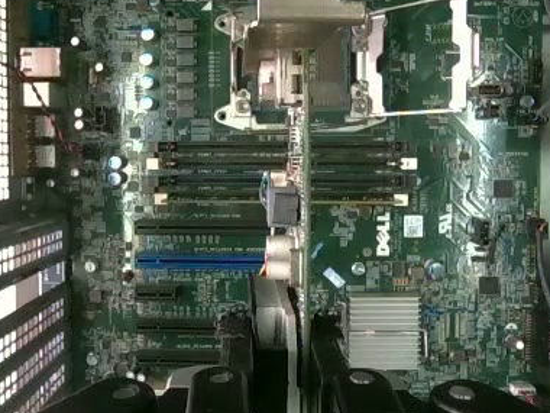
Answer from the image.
How far away from the viewer does the spot at pixel (0,358) sit, in centimeters? No need to be exact. Reply in plain English. The depth is 26 centimetres.
Work out how far the spot at pixel (73,119) is from the camera's viewpoint. Give it in centimeters. No need to be exact. Reply in plain English. Depth: 34 centimetres.
Please report the distance between the lens and the spot at pixel (216,170). Give it in centimeters. No need to be exact. Reply in plain English. That's 34 centimetres.
hey which is further back, the spot at pixel (178,271) or the spot at pixel (300,399)
Reply in plain English. My answer is the spot at pixel (178,271).
Estimate depth: the spot at pixel (475,378). Give it in centimeters. No need to be exact. Reply in plain English. About 36 centimetres.
